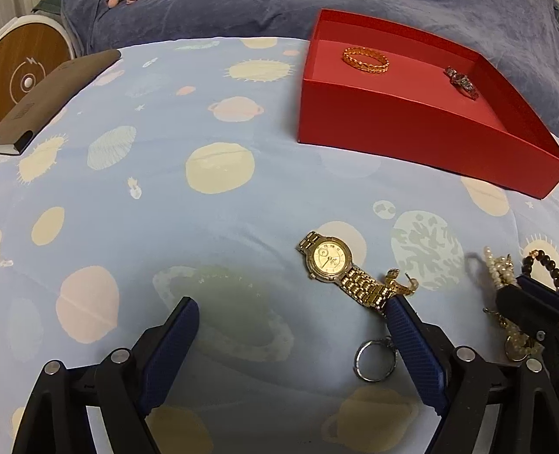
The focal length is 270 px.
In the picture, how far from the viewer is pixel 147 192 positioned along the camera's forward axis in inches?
6.07

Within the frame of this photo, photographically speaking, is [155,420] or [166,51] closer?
[155,420]

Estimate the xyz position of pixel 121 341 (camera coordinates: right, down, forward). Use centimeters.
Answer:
(-7.8, 5.6, 10.7)

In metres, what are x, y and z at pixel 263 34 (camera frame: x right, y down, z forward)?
(-0.051, -0.541, 0.618)

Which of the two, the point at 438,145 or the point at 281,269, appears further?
the point at 438,145

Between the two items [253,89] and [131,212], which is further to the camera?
[253,89]

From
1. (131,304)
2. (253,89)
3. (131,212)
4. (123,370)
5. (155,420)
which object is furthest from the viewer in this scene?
(253,89)

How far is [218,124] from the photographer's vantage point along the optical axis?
0.189 metres

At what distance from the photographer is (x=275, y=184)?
0.158 meters

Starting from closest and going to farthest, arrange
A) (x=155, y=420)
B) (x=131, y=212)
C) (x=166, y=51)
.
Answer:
(x=155, y=420)
(x=131, y=212)
(x=166, y=51)

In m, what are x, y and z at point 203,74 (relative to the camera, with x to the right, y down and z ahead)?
(-0.079, -0.155, 0.234)

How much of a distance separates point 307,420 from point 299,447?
0.014 metres

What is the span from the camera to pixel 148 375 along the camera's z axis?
0.067 m

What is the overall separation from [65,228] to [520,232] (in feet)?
1.080

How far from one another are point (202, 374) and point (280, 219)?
88 millimetres

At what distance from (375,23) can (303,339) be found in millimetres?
368

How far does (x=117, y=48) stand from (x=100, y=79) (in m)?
0.686

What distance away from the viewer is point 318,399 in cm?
9.8

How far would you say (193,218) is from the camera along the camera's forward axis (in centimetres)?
14.5

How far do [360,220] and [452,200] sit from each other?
75 mm

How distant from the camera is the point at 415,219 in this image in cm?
14.8

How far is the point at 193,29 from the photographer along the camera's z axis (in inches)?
24.34

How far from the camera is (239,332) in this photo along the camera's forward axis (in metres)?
0.113
